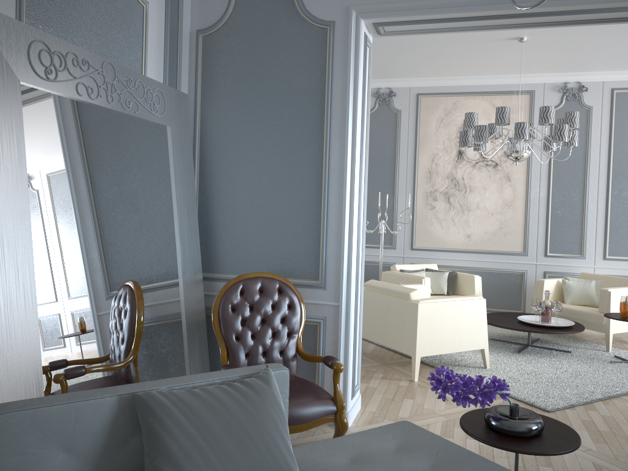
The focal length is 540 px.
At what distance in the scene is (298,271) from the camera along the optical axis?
299 centimetres

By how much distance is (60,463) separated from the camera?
132 cm

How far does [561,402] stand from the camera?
3428mm

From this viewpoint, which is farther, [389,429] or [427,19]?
[427,19]

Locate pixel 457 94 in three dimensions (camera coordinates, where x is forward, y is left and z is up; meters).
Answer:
(6.24, -1.65, 1.51)

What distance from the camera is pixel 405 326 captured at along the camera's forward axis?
3.91 meters

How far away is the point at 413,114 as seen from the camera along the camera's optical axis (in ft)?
21.0

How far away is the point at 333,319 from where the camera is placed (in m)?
2.94

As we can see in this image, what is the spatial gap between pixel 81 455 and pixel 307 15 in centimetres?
240

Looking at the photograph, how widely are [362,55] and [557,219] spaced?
4005 mm

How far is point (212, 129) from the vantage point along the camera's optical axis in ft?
10.2

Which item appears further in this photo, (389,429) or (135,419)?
(389,429)

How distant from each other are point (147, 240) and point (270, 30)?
53.1 inches

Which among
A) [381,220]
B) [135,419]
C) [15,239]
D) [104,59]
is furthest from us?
[381,220]

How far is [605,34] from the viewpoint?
4.61 metres

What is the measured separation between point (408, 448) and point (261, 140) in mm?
1826

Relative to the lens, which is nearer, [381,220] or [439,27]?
[439,27]

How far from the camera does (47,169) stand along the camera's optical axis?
6.56 ft

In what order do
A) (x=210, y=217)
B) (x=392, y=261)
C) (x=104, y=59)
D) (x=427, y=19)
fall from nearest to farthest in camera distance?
(x=104, y=59) → (x=427, y=19) → (x=210, y=217) → (x=392, y=261)

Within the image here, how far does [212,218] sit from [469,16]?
1.76 metres

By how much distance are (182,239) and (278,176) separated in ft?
2.05

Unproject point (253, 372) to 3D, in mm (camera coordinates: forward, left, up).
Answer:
(1611, 179, -434)

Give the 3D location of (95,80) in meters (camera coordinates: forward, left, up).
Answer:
(2.28, 0.91, 0.61)
